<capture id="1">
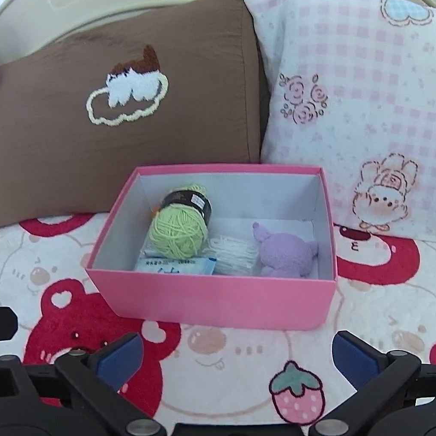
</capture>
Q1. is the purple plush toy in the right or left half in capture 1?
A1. right

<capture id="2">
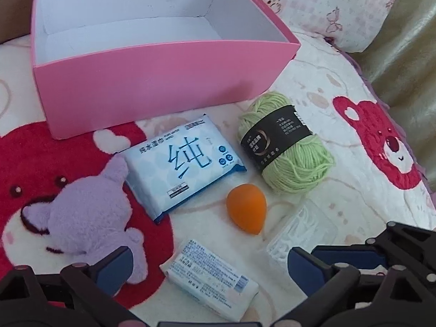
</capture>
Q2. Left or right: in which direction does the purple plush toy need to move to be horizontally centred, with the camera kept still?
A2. right

